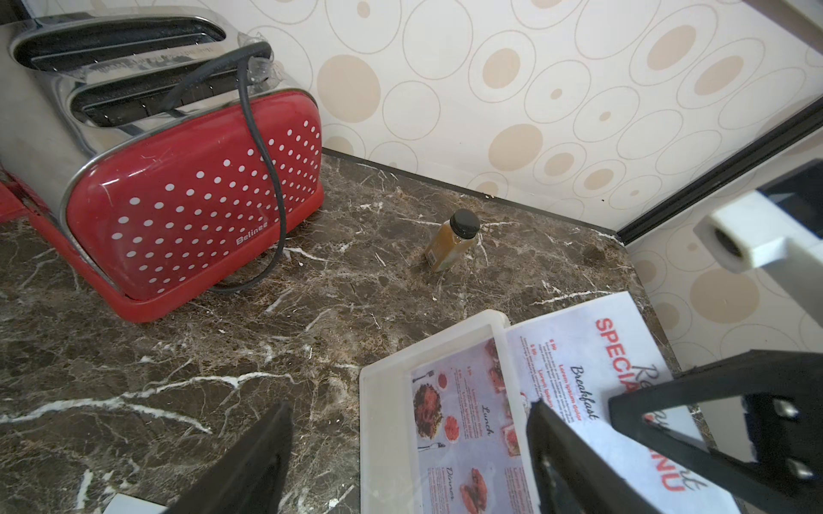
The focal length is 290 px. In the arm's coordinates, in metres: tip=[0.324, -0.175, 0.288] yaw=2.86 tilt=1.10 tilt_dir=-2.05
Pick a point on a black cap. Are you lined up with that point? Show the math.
Black cap: pixel (464, 222)
Going straight down, the gripper lands at: (315, 452)
Gap right in the picture ≈ 0.149 m
Gap up in the picture ≈ 0.255 m
Picture right, in the arm's axes = (cos(yaw), sin(yaw)) = (cos(2.86), sin(2.86)) = (-0.961, 0.278)
Picture up, in the arm's axes = (-sin(yaw), cos(yaw)) = (-0.278, -0.961)
Move = gap right · picture right + gap up · picture up = 0.149 · (-0.961, 0.278) + 0.255 · (-0.278, -0.961) = (-0.214, -0.204) m
Target = tip + move = (0.324, -0.175) + (-0.214, -0.204) = (0.110, -0.379) m
Length of the move = √((-0.214)² + (-0.204)²) = 0.296 m
Lined up (within 0.02 m)? 0.296 ≥ 0.02, so no
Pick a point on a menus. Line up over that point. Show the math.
Menus: pixel (470, 463)
Going straight down, the gripper lands at: (315, 452)
Gap right in the picture ≈ 0.092 m
Gap up in the picture ≈ -0.011 m
Picture right, in the arm's axes = (cos(yaw), sin(yaw)) = (cos(2.86), sin(2.86)) = (-0.961, 0.278)
Picture up, in the arm's axes = (-sin(yaw), cos(yaw)) = (-0.278, -0.961)
Move = gap right · picture right + gap up · picture up = 0.092 · (-0.961, 0.278) + (-0.011) · (-0.278, -0.961) = (-0.085, 0.036) m
Target = tip + move = (0.324, -0.175) + (-0.085, 0.036) = (0.239, -0.139) m
Length of the move = √((-0.085)² + 0.036²) = 0.092 m
Already lined up (within 0.02 m)? 0.092 ≥ 0.02, so no
